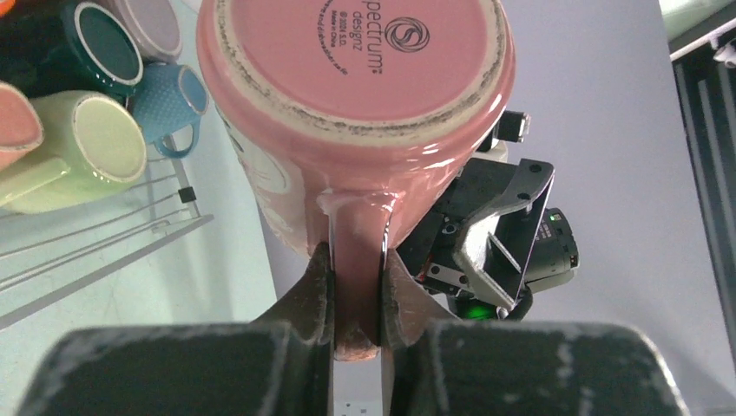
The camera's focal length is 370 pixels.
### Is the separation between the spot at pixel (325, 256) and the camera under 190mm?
yes

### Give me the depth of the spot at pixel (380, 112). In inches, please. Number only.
3.3

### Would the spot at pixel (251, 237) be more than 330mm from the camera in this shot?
yes

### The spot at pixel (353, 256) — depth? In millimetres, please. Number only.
103

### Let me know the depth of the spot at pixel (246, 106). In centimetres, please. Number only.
8.1

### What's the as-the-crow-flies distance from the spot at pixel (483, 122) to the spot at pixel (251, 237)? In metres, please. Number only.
0.755

